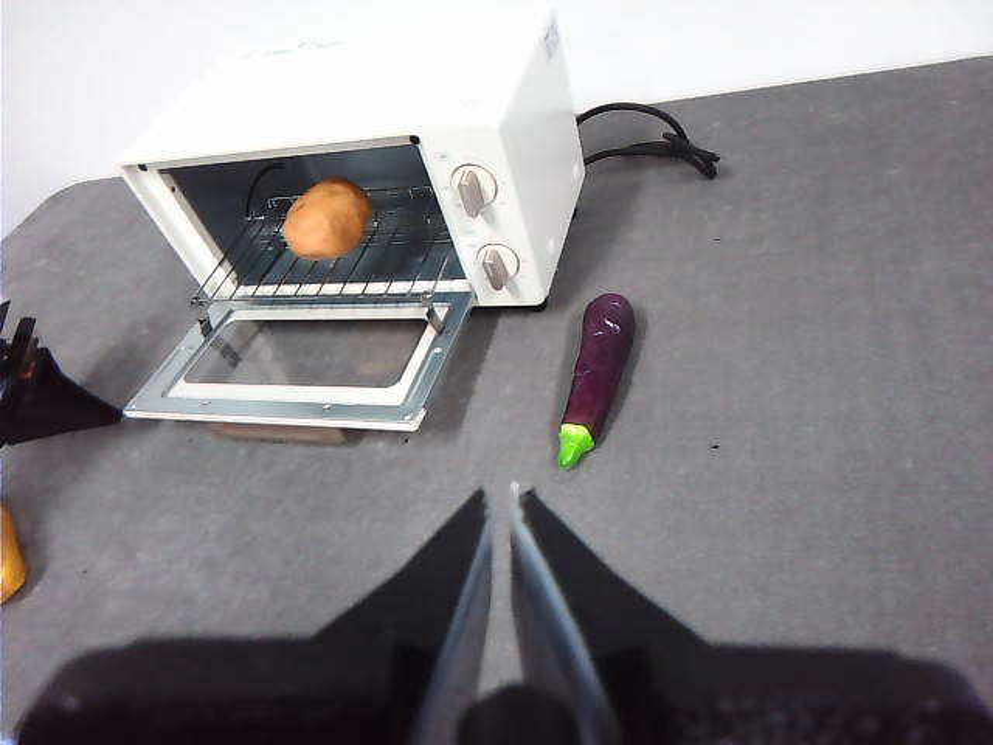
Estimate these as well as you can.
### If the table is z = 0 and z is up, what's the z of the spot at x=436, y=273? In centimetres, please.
around 4.7 centimeters

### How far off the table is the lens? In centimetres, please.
around 43.0 centimeters

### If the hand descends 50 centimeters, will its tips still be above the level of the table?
nope

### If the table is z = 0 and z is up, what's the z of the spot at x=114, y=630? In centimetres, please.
around 0.0 centimeters

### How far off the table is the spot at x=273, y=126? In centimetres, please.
around 20.1 centimeters

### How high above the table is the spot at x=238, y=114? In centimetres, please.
around 20.0 centimeters

